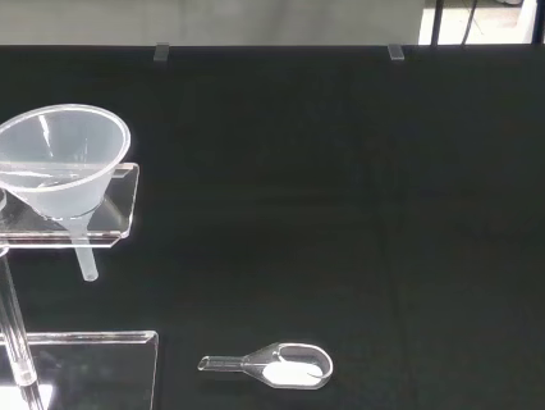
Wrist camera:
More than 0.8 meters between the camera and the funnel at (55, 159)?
No

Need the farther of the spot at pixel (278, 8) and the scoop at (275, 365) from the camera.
spot at pixel (278, 8)

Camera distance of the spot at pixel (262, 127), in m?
0.899

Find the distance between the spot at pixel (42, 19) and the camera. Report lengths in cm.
138.6

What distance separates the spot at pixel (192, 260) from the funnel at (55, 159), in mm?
243

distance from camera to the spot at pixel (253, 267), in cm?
71.7

